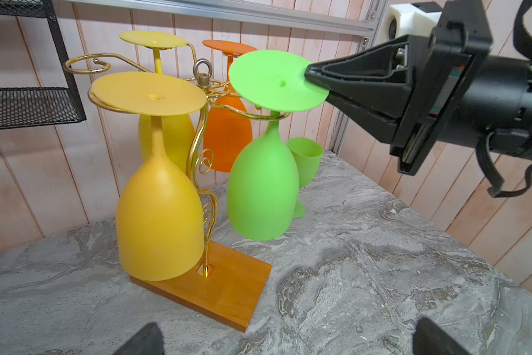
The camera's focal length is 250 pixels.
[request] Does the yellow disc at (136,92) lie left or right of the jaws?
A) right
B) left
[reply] B
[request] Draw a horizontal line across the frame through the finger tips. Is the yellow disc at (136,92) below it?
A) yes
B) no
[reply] B
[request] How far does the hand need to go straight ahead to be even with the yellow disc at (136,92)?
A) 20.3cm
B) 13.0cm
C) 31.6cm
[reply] B
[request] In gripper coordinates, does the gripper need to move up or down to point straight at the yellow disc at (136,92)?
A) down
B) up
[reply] B
